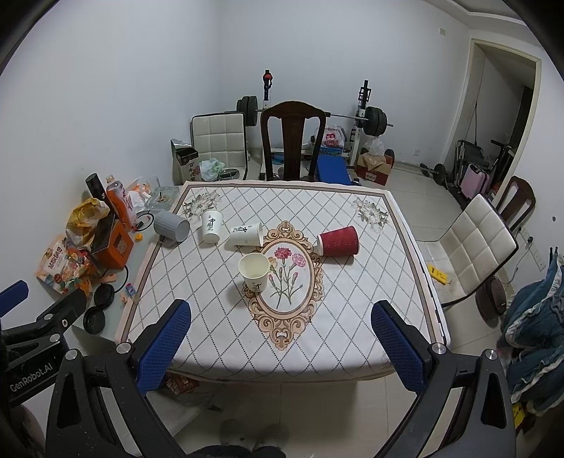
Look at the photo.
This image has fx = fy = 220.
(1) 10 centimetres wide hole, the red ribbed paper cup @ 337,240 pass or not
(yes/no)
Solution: Yes
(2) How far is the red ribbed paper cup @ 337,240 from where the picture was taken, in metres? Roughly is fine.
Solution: 0.59 metres
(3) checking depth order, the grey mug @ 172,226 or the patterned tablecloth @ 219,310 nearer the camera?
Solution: The patterned tablecloth
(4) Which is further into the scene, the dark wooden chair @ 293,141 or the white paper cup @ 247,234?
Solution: The dark wooden chair
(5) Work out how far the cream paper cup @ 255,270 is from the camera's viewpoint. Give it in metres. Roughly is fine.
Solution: 0.53 metres
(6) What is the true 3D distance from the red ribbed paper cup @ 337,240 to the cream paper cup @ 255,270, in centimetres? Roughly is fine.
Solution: 24 centimetres
